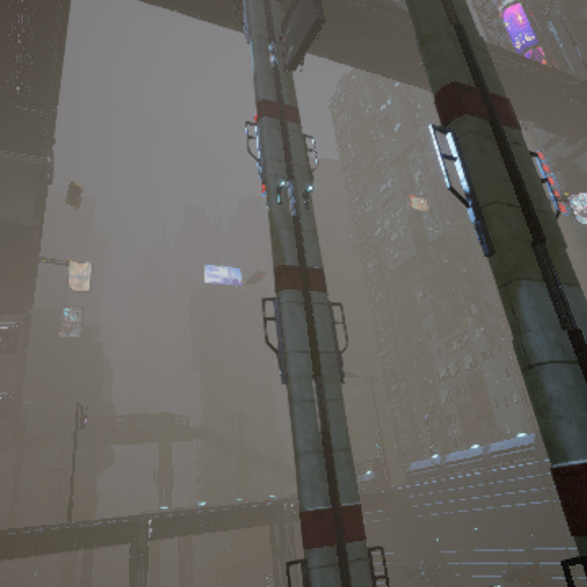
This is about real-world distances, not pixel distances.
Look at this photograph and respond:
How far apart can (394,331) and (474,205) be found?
69.7 metres

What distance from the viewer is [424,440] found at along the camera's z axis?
73.6m

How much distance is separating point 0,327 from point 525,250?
71.9 metres

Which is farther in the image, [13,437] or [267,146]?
[13,437]

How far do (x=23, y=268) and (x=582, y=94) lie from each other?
190 feet

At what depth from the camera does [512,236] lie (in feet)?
36.4

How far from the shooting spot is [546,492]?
137 feet

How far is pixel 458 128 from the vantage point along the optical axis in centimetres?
1232

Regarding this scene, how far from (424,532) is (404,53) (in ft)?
148

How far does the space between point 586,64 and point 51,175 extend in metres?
48.4

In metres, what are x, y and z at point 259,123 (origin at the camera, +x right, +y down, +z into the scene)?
(-1.62, -8.25, 24.54)

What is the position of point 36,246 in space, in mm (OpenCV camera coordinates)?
(-27103, -5255, 55498)

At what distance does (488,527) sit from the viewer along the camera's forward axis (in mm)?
47126

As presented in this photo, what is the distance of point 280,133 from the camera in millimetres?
24276

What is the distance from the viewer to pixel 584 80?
42.9 metres

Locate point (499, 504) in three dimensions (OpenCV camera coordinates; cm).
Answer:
(1752, 1761, 4587)

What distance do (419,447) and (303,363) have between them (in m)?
58.8

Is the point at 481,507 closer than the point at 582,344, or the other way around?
the point at 582,344

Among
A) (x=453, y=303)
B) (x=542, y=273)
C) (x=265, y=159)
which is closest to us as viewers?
(x=542, y=273)

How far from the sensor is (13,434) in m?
81.6

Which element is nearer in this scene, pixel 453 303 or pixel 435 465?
pixel 435 465

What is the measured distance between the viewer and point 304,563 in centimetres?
1742

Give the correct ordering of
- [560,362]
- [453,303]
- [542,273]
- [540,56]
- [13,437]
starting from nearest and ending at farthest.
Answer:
[560,362] → [542,273] → [540,56] → [453,303] → [13,437]
